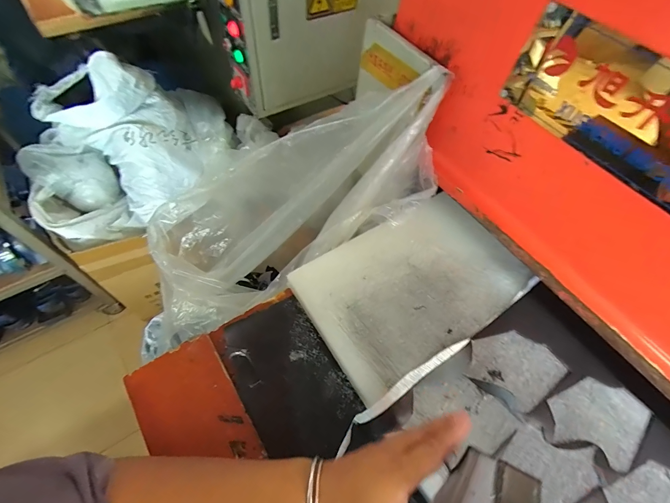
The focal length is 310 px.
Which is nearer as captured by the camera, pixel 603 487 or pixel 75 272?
pixel 603 487

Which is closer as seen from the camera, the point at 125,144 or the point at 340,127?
the point at 340,127

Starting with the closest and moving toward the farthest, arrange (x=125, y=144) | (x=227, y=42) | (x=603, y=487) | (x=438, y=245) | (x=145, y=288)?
(x=603, y=487), (x=438, y=245), (x=227, y=42), (x=125, y=144), (x=145, y=288)

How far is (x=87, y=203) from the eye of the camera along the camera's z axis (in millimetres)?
1058

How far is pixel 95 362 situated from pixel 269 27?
1476 mm

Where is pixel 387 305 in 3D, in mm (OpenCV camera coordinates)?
(79, 80, 464)

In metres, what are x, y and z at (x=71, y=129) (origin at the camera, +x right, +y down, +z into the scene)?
(-0.763, -0.354, 0.931)

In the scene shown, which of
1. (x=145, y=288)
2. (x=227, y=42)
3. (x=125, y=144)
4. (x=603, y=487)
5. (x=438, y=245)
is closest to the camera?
(x=603, y=487)

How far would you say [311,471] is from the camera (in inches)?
10.70

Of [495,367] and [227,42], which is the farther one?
[227,42]

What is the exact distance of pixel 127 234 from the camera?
3.379 ft

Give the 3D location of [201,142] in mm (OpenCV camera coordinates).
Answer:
(-459, -373, 1099)

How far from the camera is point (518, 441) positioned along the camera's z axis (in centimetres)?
38.1

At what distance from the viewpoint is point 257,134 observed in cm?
103.3

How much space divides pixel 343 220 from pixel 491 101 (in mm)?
268

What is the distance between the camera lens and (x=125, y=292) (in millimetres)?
1191

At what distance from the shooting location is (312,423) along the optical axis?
0.405 m

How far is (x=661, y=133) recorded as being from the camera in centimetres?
29.2

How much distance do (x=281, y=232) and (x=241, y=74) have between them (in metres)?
0.529

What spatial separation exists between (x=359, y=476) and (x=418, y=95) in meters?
0.464

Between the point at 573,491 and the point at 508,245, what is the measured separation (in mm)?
312

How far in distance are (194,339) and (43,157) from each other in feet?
3.012

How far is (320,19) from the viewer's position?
79.8 cm
